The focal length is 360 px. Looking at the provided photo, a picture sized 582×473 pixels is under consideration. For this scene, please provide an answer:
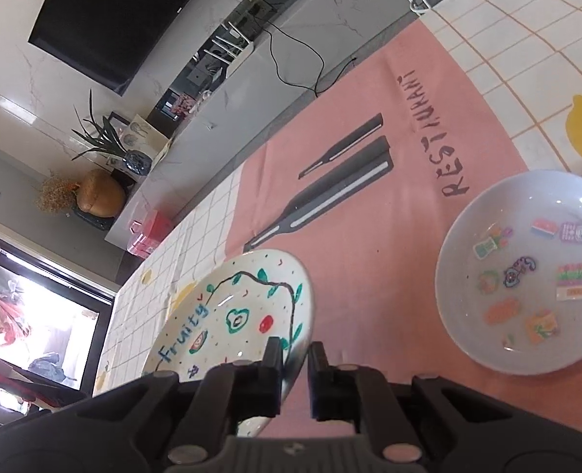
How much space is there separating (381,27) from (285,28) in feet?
1.32

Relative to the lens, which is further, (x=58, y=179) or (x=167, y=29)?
(x=58, y=179)

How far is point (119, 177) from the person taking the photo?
233.3 centimetres

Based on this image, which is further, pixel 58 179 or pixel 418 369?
pixel 58 179

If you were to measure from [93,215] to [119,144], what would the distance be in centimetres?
62.8

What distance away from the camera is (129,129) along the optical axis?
201.2 centimetres

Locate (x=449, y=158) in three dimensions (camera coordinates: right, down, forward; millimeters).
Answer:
(104, -53, 222)

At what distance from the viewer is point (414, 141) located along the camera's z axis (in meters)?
0.25

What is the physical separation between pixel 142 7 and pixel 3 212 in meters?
1.83

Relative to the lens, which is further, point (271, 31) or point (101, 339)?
point (101, 339)

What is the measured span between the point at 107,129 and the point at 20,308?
5.565 feet

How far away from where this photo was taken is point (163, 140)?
2024 mm

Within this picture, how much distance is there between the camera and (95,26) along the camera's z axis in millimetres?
1426

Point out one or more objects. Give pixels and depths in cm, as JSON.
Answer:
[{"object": "pink placemat", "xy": [361, 275], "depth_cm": 23.3}, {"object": "white sticker-decorated bowl", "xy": [463, 246], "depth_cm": 17.2}]

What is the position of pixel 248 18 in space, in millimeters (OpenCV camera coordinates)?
(-210, -1066, 1550)

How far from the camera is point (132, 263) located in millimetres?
2564

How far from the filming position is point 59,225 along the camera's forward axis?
7.829 ft

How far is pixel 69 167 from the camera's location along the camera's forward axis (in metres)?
2.27
